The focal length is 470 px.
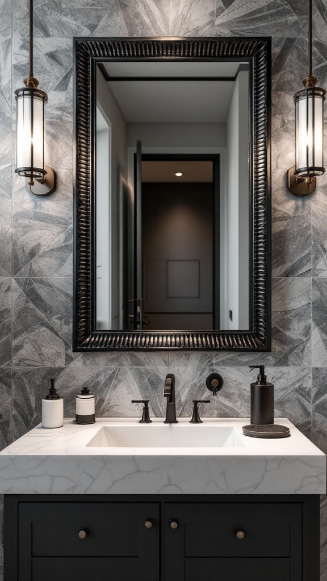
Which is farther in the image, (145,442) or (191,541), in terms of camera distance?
(145,442)

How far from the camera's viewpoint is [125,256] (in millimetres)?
1776

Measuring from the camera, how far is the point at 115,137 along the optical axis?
1.78m

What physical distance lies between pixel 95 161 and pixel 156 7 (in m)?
0.63

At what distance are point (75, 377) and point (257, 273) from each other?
80 cm

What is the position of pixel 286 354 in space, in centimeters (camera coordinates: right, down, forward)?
(47, 24, 177)

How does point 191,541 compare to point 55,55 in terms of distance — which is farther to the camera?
point 55,55

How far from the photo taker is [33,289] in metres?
1.80

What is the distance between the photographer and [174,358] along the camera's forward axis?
1.78 meters

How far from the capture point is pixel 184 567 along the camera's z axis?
4.39 feet

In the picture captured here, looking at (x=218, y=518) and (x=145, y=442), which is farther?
(x=145, y=442)

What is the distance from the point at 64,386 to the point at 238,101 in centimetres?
127

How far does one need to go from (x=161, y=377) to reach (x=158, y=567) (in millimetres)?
638

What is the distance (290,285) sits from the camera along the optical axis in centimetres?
177

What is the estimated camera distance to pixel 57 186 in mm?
1791

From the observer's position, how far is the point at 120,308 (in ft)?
5.83

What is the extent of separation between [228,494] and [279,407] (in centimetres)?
53

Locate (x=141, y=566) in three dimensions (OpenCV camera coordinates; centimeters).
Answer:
(-6, 79, 133)

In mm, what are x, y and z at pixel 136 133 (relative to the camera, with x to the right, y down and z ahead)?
(-103, -598, 1781)

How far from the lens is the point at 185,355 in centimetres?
178

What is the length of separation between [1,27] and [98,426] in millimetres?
1549
